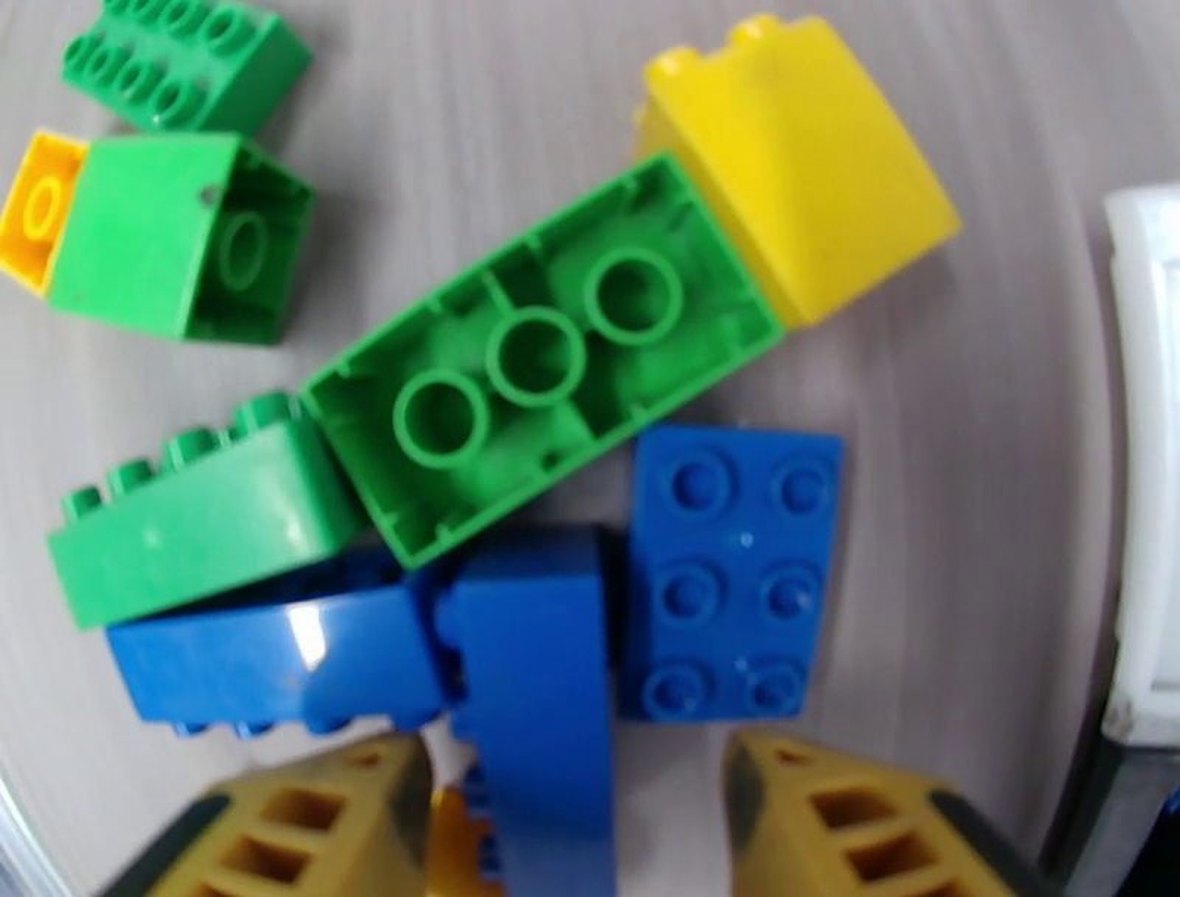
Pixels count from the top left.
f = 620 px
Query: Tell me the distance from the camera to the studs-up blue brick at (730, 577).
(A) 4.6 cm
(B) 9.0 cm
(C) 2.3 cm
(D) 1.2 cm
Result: (B) 9.0 cm
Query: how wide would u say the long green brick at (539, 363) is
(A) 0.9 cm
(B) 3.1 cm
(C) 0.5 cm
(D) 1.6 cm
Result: (B) 3.1 cm
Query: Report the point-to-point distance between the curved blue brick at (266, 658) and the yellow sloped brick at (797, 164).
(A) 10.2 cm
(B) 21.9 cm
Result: (A) 10.2 cm
